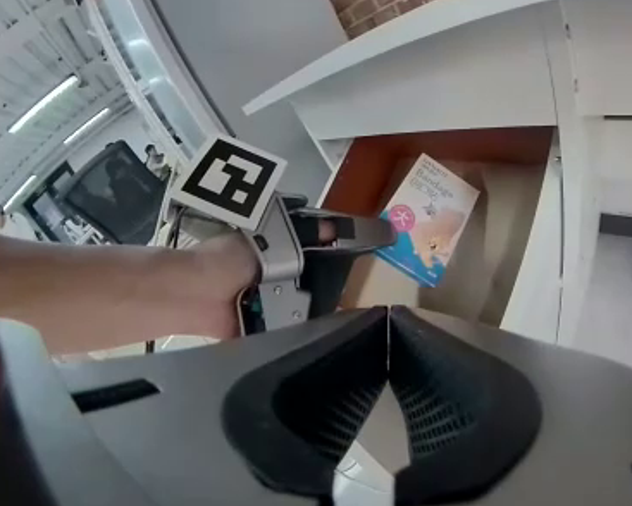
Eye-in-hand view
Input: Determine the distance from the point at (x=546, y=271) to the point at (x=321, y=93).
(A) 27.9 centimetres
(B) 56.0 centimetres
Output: (A) 27.9 centimetres
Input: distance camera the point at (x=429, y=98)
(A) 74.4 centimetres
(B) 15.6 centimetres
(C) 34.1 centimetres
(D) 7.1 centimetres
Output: (B) 15.6 centimetres
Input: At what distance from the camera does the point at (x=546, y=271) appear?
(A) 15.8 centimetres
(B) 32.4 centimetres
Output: (A) 15.8 centimetres
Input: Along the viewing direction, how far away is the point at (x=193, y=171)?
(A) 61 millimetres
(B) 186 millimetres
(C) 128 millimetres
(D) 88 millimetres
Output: (B) 186 millimetres
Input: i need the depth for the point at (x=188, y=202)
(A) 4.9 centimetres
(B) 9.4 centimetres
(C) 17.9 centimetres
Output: (C) 17.9 centimetres
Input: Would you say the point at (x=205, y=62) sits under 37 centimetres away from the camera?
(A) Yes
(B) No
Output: (B) No
